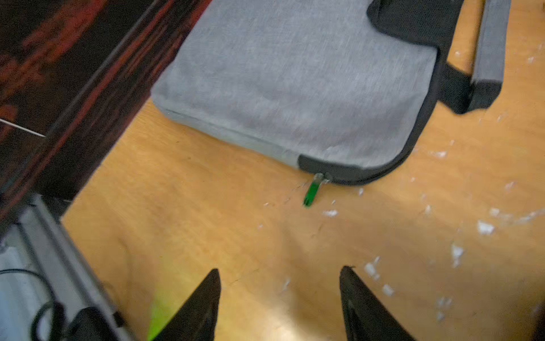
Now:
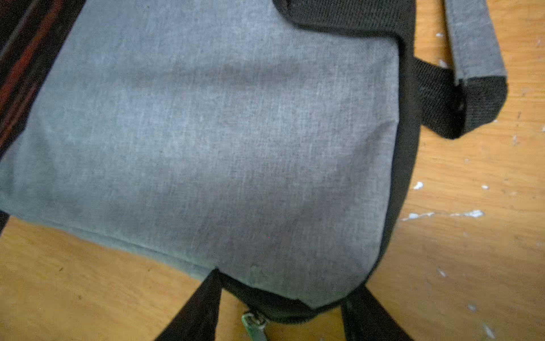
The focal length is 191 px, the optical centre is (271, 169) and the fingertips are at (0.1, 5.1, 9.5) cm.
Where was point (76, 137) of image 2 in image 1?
[214, 71]
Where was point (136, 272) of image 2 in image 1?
[228, 150]
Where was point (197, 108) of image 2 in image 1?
[305, 65]
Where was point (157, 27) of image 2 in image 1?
[284, 13]
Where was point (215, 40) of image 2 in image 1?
[324, 29]
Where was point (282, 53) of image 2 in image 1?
[366, 44]
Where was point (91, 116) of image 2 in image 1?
[227, 60]
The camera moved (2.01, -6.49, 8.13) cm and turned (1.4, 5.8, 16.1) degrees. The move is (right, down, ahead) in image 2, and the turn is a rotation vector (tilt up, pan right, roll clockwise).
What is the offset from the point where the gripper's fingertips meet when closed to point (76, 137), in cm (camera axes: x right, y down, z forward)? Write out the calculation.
Same point in image 1: (214, 71)
Lens distortion: small
With the camera's turn undone = (214, 71) rotated by (-1.4, -5.8, -16.1) degrees = (168, 96)
Disparity in x = 168 − 76 = 92 px
Pixels from centre = 168 − 271 = -103 px
Depth = (focal length × move right − pixels from centre × move ahead) ÷ disparity = (191 × 2.01 − (-103) × 8.13) ÷ 92 = (383.91 − (-837.39)) ÷ 92 = 1221.3 ÷ 92 = 13.3 cm
Right of the camera = (x − centre x) × depth ÷ focal length = (76 − 271) × 13.3 ÷ 191 = -13.6 cm
Down from the camera = (y − centre y) × depth ÷ focal length = (137 − 169) × 13.3 ÷ 191 = -2.2 cm
From the fingertips = (right, down, depth) − fingertips = (-13.6, -2.2, 13.3) − (0.1, 5.1, 9.5) = (-13.7, -7.3, 3.8) cm
Between the fingers? no
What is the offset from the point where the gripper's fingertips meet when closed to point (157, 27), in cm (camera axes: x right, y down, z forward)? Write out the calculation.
Same point in image 1: (284, 13)
Lens distortion: small, but non-square pixels can throw off triangulation
Estimated depth ≈ 13.8 cm
Right of the camera ≈ -8.3 cm
Down from the camera ≈ -9.6 cm
From the fingertips = (right, down, depth) − fingertips = (-8.3, -9.6, 13.8) − (0.1, 5.1, 9.5) = (-8.4, -14.7, 4.3) cm
Between the fingers? no
